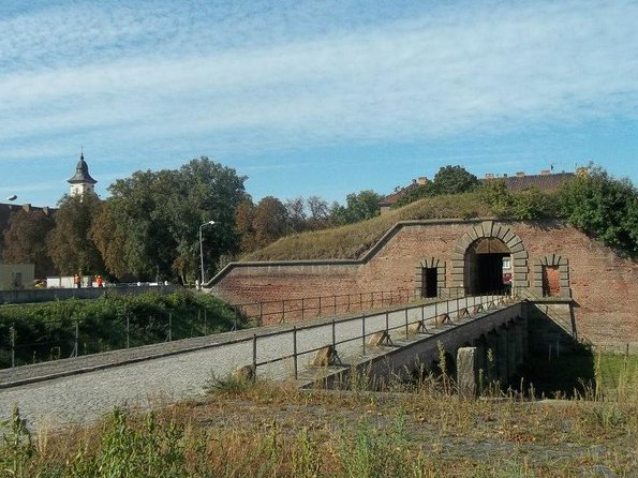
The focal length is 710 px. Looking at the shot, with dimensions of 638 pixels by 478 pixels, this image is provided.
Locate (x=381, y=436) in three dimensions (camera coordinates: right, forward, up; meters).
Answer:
(0.51, 5.76, -1.61)

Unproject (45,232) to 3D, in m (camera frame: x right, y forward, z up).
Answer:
(-26.45, 68.40, 0.67)

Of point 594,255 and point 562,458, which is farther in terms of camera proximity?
point 594,255

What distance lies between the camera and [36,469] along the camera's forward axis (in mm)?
4700

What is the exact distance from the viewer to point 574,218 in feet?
103

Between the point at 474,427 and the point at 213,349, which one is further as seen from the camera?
the point at 213,349

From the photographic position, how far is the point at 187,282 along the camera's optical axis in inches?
2278

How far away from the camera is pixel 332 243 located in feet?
121

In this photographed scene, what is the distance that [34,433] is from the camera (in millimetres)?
7321

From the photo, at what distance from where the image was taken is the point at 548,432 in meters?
7.22

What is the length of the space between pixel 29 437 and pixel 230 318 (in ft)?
94.2

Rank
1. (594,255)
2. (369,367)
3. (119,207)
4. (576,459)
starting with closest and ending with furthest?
(576,459)
(369,367)
(594,255)
(119,207)

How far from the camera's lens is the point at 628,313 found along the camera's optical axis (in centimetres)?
3080

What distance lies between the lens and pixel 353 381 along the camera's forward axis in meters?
9.45

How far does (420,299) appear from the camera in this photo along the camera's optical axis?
3383cm

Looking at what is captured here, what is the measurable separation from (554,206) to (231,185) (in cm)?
4083

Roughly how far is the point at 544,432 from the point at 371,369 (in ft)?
17.5

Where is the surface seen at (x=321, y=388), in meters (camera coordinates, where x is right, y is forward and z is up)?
(0.03, 10.20, -2.16)

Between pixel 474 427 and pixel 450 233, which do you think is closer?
pixel 474 427

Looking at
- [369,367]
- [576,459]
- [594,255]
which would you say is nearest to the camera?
[576,459]

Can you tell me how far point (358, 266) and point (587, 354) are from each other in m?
11.3

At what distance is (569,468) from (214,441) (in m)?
2.95

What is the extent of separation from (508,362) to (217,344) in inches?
519
